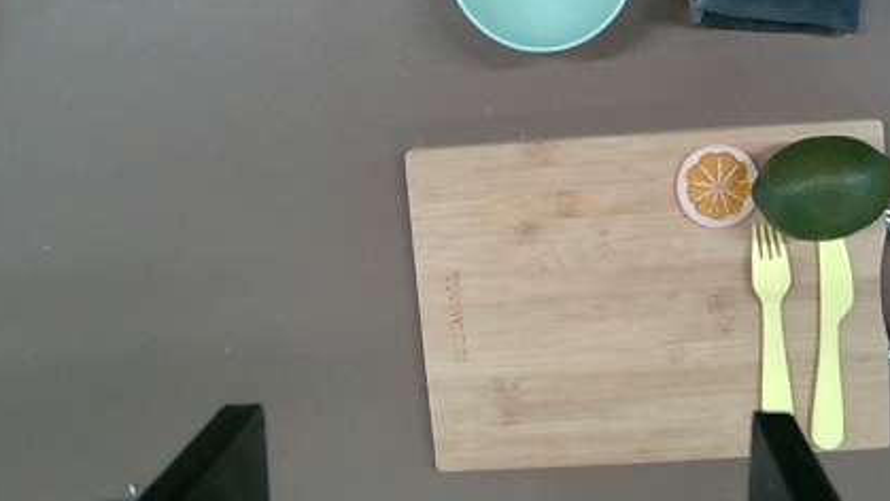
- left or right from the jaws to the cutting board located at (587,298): right
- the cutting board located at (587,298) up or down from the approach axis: down
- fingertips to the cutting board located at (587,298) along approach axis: 406 mm
